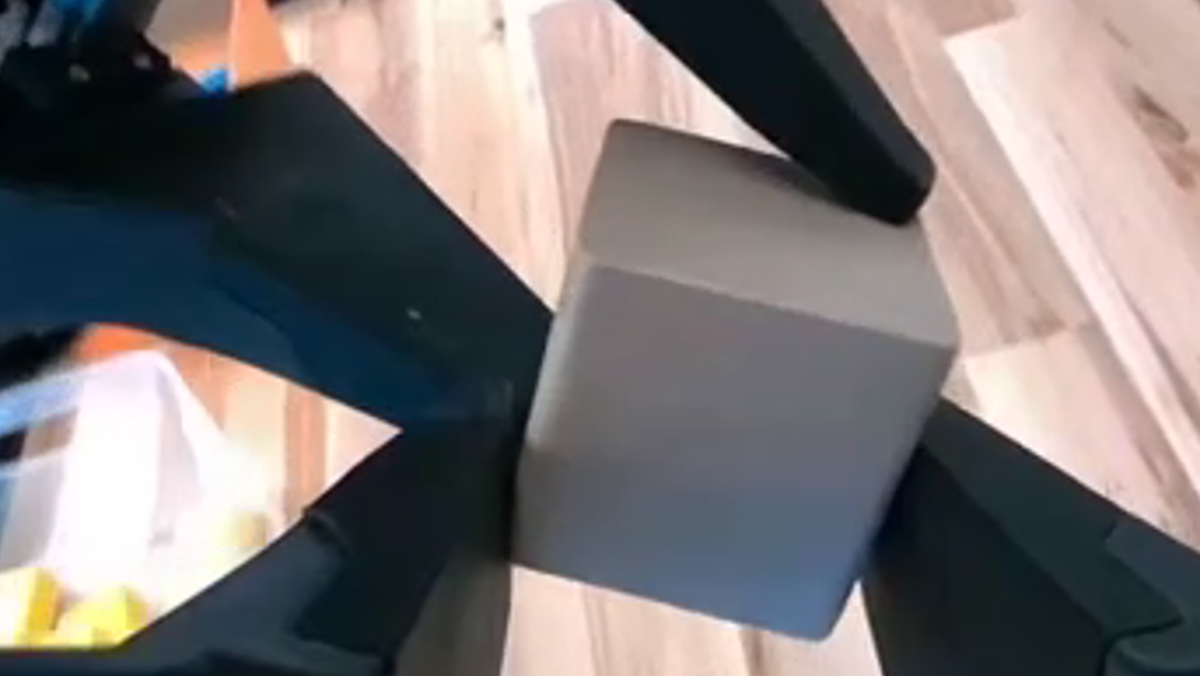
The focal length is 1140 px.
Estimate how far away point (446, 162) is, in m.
0.50
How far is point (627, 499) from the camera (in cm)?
9.3
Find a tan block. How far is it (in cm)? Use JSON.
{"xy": [722, 383], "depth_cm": 8.9}
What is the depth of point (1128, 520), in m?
0.07
